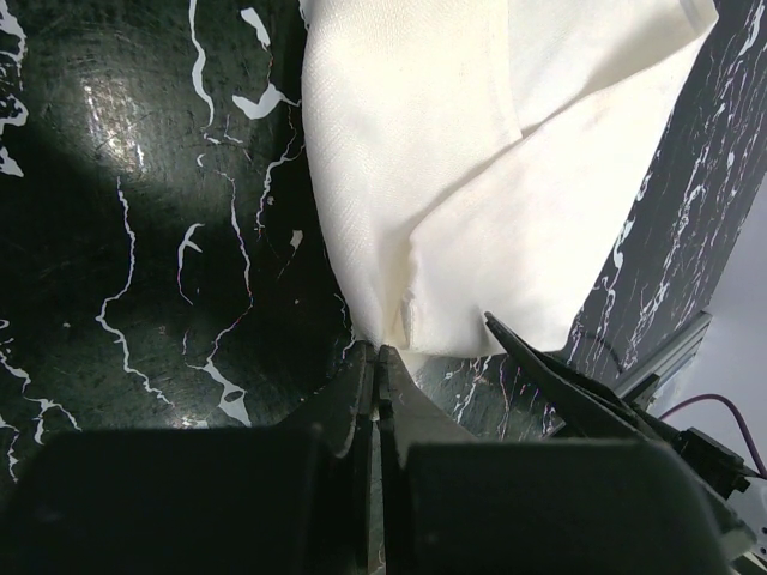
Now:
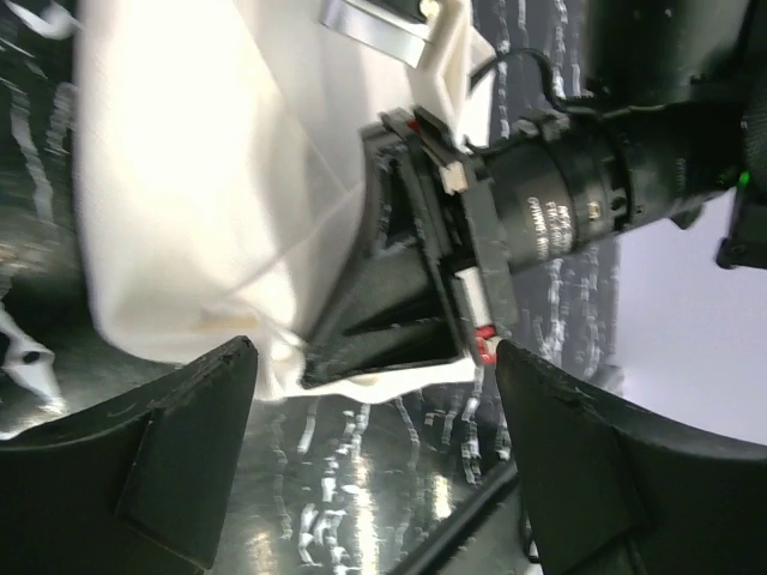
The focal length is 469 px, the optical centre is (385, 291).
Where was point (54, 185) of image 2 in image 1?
[256, 257]
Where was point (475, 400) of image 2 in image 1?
hidden
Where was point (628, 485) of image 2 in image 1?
on the gripper
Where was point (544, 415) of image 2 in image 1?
on the gripper
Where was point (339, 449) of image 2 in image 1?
hidden
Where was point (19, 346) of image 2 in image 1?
[226, 389]
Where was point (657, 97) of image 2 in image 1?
moved
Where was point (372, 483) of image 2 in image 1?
hidden
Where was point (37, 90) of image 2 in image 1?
[248, 174]
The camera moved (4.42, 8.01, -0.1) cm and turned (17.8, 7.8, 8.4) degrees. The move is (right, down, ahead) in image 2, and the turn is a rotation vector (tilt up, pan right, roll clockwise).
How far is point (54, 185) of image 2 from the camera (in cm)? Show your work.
In image 1: (256, 257)
Lens distortion: small
With the camera's turn undone = (256, 257) rotated by (-17.8, -7.8, -8.4) degrees = (185, 433)
Parallax in y = 433 − 185 = 248 px
Pixels from centre = 433 − 291 = 142 px
Depth = (focal length × move down − pixels from centre × move ahead) / parallax = (469 × 8.01 − 142 × (-0.1)) / 248 = (3756.69 − (-14.2)) / 248 = 3770.89 / 248 = 15.2 cm
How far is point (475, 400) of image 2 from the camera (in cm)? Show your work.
In image 1: hidden, so can't triangulate
Depth ≈ 38.7 cm
